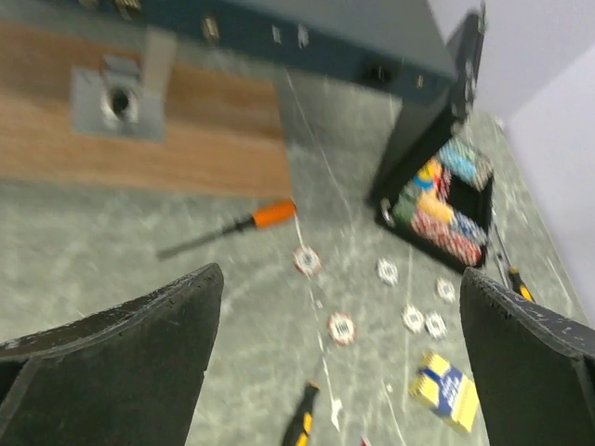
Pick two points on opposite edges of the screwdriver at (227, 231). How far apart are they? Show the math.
Real size ≈ 18.2 cm
Edge pixels: (158, 257), (295, 206)
Size in pixels = √((295 − 158)² + (257 − 206)²) = 146 px
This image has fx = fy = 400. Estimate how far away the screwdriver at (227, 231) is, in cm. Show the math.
Depth = focal length × real size / size in pixels = 400 × 18.2 / 146 = 49.9 cm
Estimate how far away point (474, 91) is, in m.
0.474
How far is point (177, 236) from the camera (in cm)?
48.0
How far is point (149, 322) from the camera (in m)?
0.095
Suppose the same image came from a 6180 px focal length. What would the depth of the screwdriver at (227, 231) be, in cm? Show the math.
Depth = focal length × real size / size in pixels = 6180 × 18.2 / 146 = 770.4 cm
